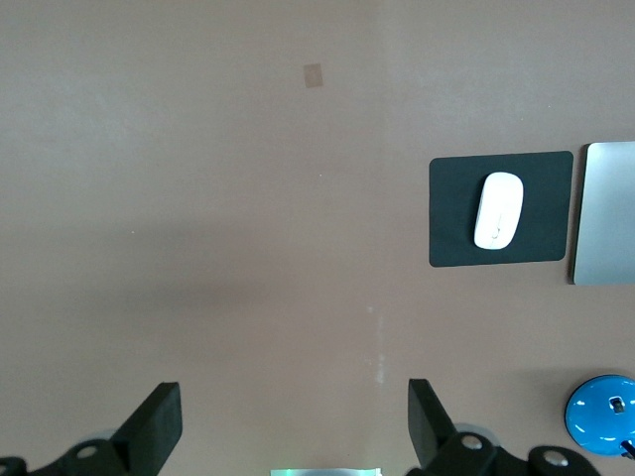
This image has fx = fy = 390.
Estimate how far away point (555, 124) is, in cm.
53.3
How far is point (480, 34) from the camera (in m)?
0.505
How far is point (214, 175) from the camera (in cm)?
55.0
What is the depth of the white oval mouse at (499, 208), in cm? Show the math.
Physical span ≈ 11.2 cm
Edge pixels: (491, 249), (507, 172)
Span in pixels = sqrt((507 - 491)^2 + (249 - 172)^2) = 79 px
Depth = focal length * physical span / span in pixels = 390 * 11.2 / 79 = 55.3 cm
